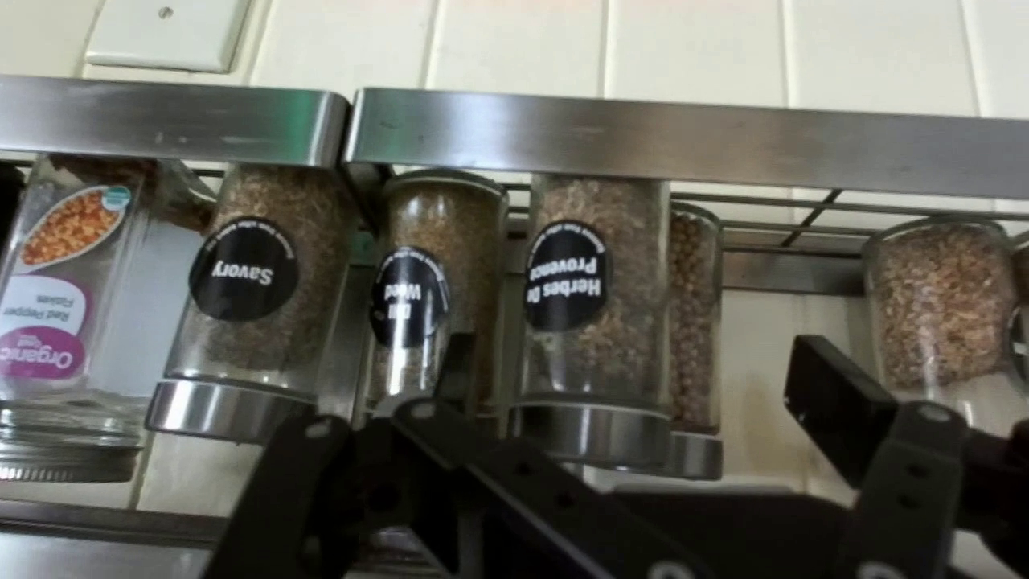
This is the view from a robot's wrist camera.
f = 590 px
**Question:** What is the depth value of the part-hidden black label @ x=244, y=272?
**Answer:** Around 6.6 in

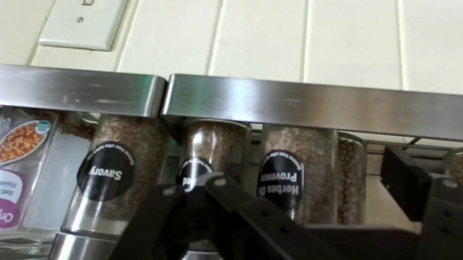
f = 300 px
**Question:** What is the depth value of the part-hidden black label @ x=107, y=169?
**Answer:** Around 6.2 in

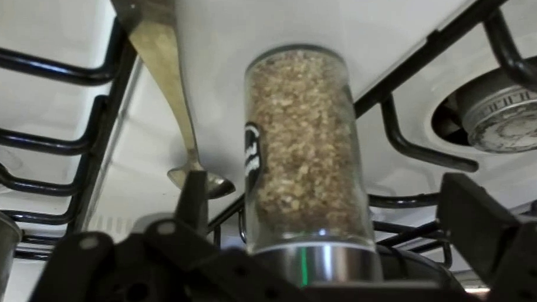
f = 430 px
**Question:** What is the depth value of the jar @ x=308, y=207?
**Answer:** Around 5.8 in

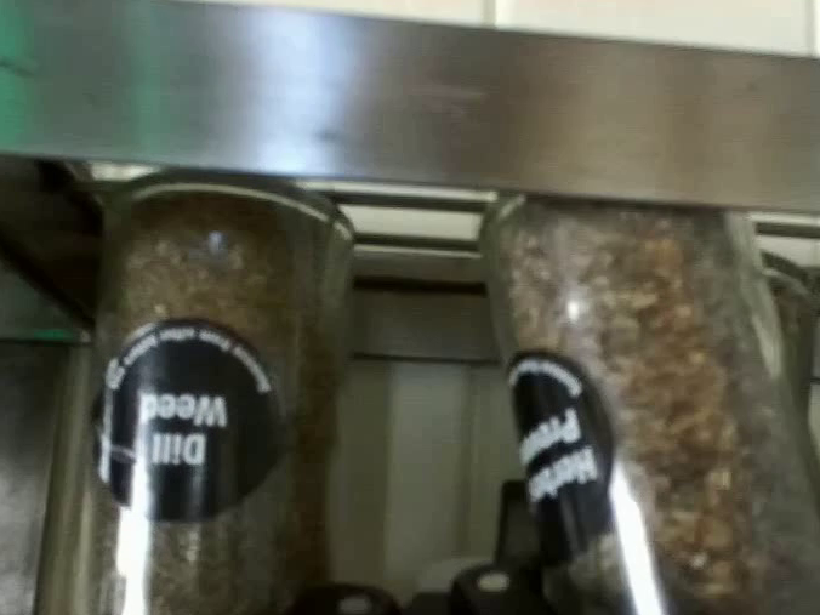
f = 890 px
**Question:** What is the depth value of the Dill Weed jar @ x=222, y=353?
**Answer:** Around 5.5 in

